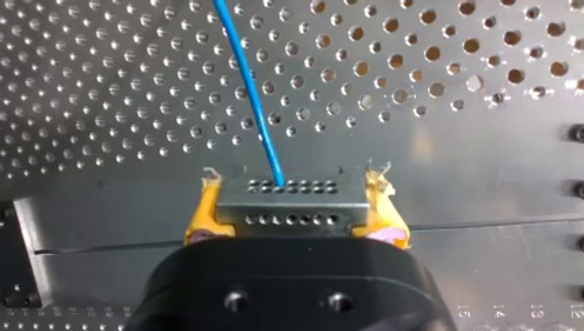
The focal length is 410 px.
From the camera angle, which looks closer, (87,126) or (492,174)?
(492,174)

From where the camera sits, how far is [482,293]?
0.246 metres

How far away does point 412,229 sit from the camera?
0.253 meters

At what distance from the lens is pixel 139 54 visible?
0.289 m

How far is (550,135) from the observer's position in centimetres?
21.8

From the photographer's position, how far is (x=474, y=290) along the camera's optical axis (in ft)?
0.812

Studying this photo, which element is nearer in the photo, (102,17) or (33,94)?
(102,17)

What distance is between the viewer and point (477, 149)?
0.231 m

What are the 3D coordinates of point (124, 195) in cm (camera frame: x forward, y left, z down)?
(32.0, 12.8, 1.9)

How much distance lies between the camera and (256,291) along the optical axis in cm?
7.5

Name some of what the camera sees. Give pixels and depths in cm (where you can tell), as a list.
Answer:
- taut blue cable [251, 97]
- connector [289, 200]: 11.6 cm

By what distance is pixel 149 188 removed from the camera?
1.021ft

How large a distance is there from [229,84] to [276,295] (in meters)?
0.215

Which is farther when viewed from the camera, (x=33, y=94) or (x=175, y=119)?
(x=33, y=94)

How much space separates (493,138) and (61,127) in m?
0.311

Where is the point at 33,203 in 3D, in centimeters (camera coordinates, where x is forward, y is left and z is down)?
(35.5, 22.0, 2.8)

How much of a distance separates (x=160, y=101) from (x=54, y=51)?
0.321 ft

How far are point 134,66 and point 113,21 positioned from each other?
1.34 inches
